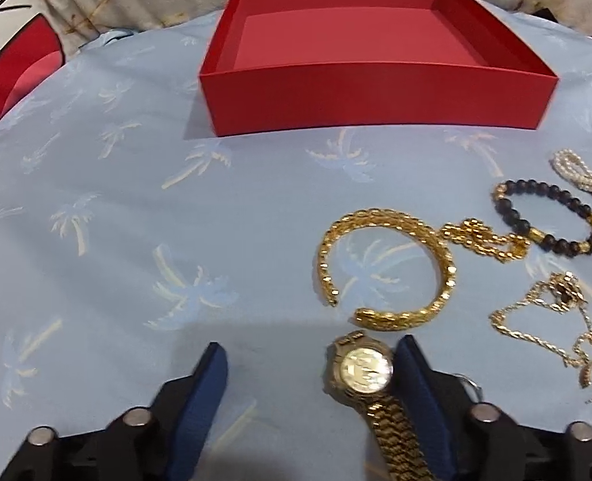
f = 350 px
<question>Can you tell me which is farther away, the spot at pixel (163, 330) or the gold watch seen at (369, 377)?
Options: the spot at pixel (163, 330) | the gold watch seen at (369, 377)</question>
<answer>the spot at pixel (163, 330)</answer>
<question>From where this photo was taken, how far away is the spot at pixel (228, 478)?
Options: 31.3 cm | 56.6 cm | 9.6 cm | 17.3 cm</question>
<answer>9.6 cm</answer>
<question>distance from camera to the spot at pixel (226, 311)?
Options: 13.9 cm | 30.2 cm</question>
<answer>13.9 cm</answer>
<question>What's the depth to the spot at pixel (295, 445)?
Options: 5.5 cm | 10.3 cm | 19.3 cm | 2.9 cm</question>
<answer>10.3 cm</answer>
